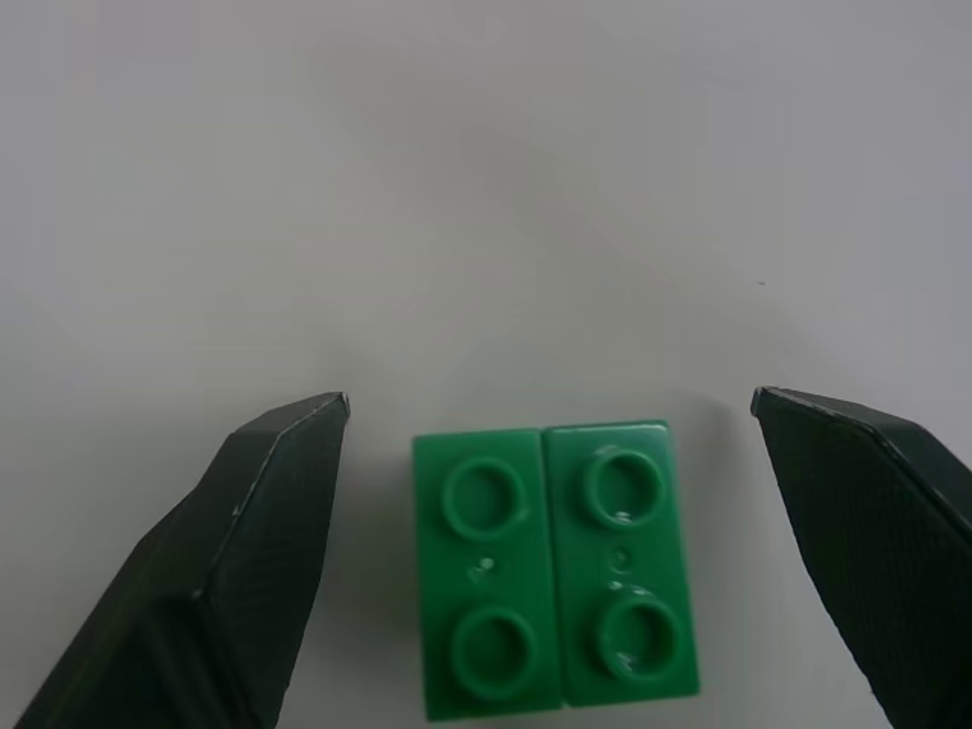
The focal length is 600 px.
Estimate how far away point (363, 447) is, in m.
0.108
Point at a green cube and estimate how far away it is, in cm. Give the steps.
Position in the image: (491, 652)
Edges: (421, 578), (551, 570)
Apparent size = sqrt((551 - 421)^2 + (578 - 570)^2) = 130 px
True size: about 1.7 cm
Depth = focal length * true size / apparent size = 600 * 1.7 / 130 = 7.8 cm
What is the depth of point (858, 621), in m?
0.072
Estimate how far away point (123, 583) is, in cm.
5.8
